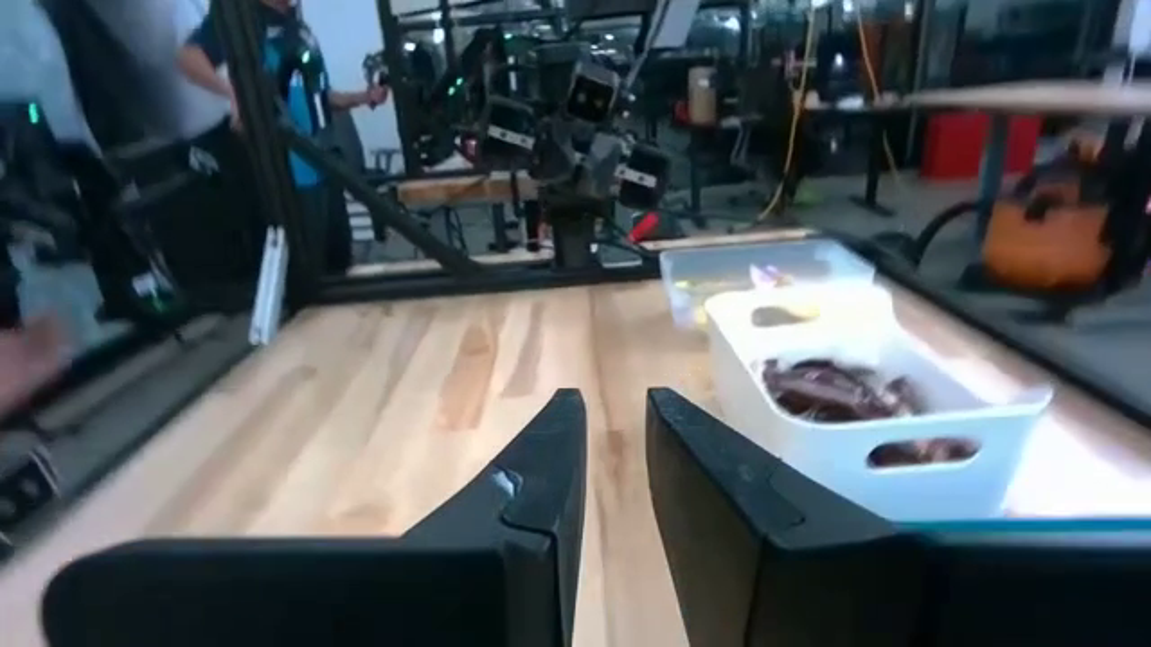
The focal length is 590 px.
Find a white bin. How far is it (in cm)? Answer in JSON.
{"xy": [945, 491], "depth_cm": 29.8}
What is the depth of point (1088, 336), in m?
2.339
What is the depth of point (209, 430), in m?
0.488
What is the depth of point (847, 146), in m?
4.247
